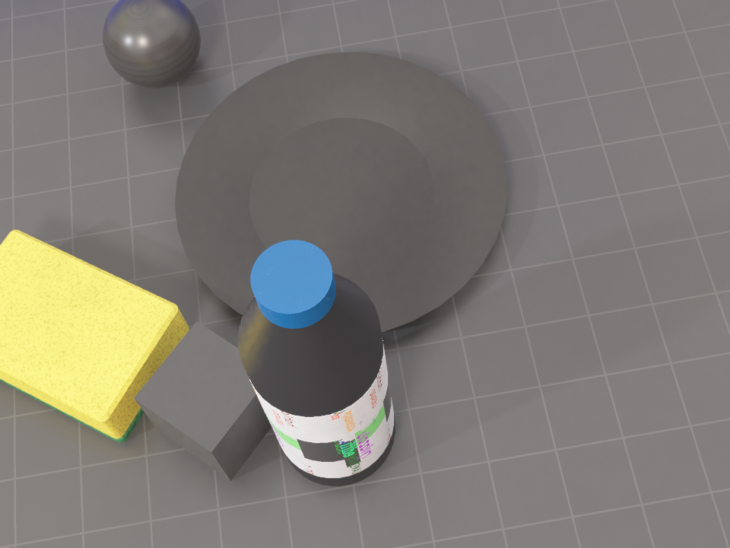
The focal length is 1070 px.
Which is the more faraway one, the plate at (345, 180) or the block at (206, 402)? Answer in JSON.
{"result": "plate"}
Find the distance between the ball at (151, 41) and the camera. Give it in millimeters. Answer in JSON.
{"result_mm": 602}
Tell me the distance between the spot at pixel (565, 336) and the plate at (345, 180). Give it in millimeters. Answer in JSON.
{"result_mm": 151}
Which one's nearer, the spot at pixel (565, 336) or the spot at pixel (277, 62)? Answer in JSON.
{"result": "spot at pixel (565, 336)"}
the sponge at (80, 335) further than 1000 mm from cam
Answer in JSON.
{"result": false}
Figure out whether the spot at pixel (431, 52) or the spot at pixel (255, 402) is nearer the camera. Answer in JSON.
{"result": "spot at pixel (255, 402)"}
